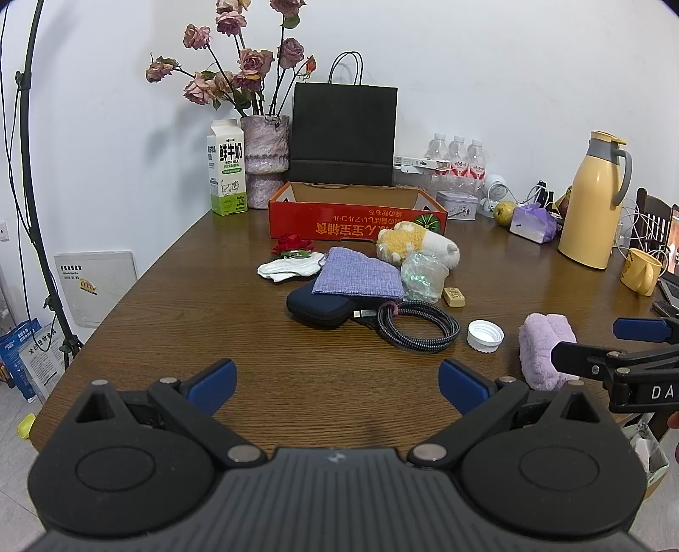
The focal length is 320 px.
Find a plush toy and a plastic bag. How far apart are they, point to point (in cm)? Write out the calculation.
Plush toy: pixel (408, 236), depth ≈ 47.7 cm
Plastic bag: pixel (423, 274), depth ≈ 36.8 cm
Difference across the image ≈ 6.2 cm
Depth difference = 47.7 - 36.8 = 10.9 cm
Straight-line distance = √(difference across the image² + depth difference²) = √(6.2² + 10.9²) = 12.5 cm
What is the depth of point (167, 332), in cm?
31.2
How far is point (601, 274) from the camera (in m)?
0.528
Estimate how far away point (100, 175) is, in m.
0.779
